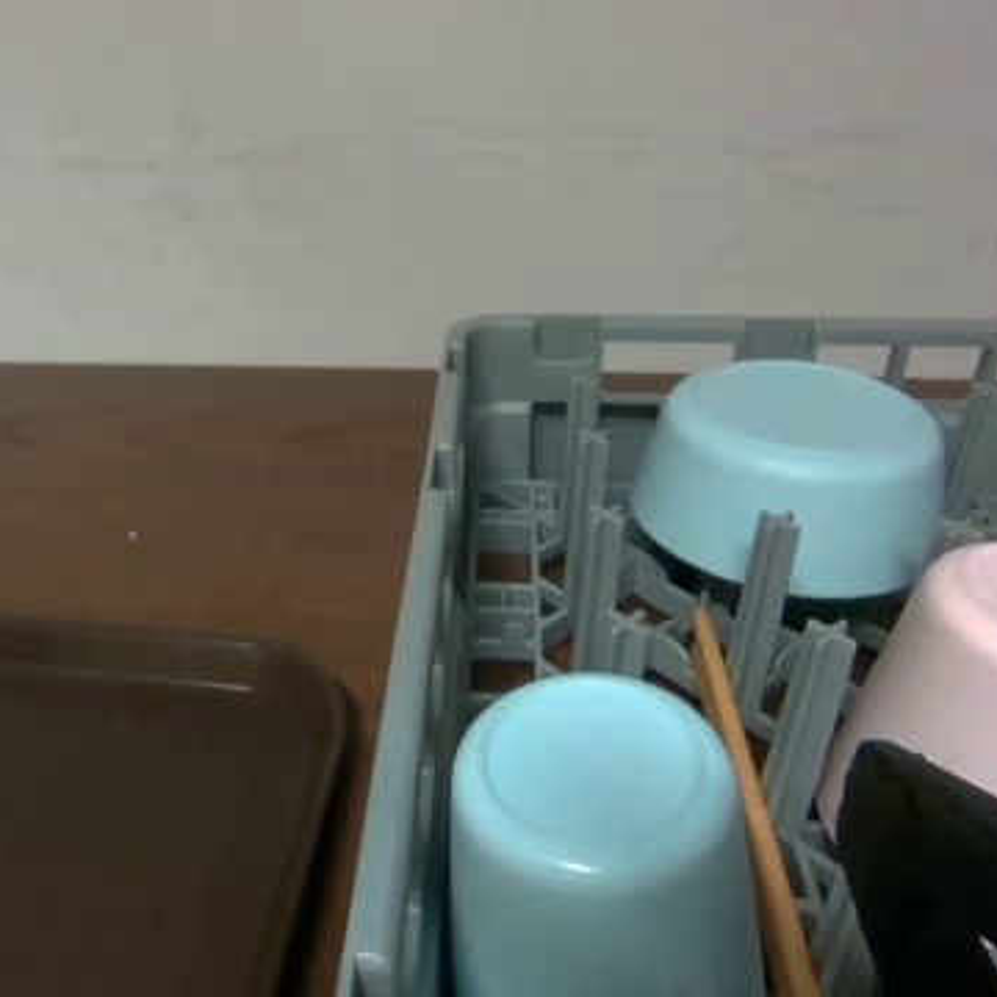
In the left-right direction, the chopstick is displaced from the claw by 4 in to the right.
Lining up the fingers on the light-blue cup at (602, 876) means moving them 2 in to the right and 2 in down.
Taken left-right from the claw, the dark brown serving tray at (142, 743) is located 3 in to the left.
